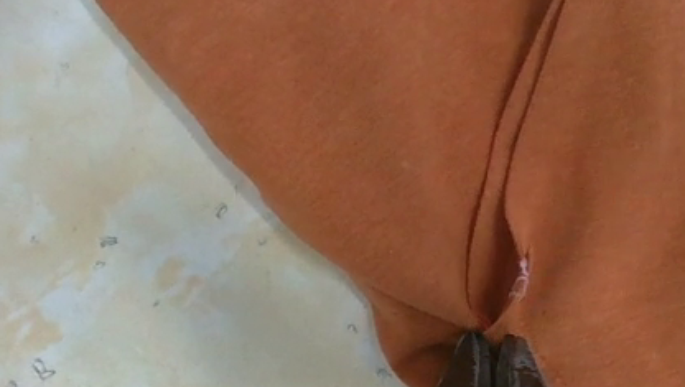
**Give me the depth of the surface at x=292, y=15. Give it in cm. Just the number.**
14.8

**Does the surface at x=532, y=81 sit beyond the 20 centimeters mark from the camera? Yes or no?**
No

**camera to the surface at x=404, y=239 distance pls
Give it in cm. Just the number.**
14.5

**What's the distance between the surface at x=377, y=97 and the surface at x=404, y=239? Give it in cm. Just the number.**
2.9

